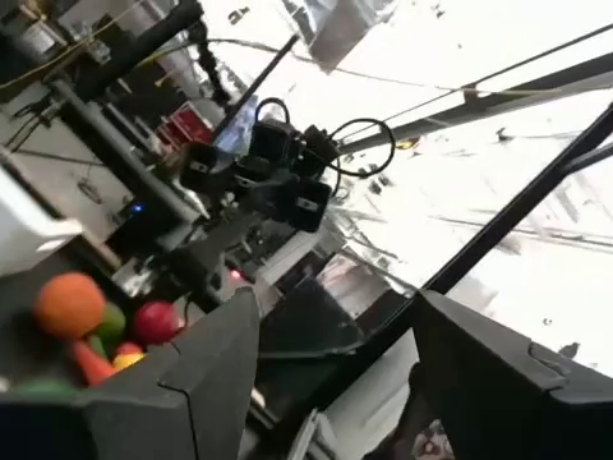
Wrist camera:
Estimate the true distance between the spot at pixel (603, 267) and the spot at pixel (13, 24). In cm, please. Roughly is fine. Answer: Roughly 655 cm.
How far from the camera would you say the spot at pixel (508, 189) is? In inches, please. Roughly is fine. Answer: Roughly 158 in.
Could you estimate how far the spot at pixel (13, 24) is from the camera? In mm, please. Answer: Roughly 4628 mm.
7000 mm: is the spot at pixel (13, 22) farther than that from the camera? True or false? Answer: False.
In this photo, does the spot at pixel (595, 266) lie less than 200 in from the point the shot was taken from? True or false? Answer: True.
